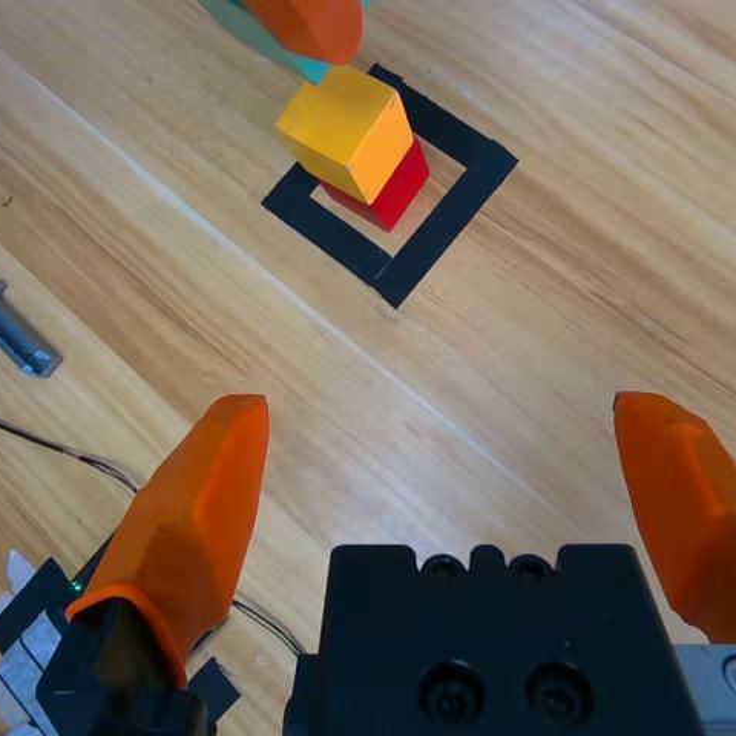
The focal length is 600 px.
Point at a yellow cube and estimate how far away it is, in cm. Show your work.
Position in the image: (345, 129)
Edge pixels: (298, 93), (399, 163)
Apparent size = sqrt((399 - 298)^2 + (163 - 93)^2) = 123 px
Actual size: about 5.2 cm
Distance from the camera = focal length * actual size / apparent size = 600 * 5.2 / 123 = 25.4 cm
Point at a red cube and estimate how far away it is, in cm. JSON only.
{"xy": [404, 187], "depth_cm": 30.1}
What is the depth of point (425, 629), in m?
0.072
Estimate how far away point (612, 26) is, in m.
0.318
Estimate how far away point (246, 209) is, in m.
0.340
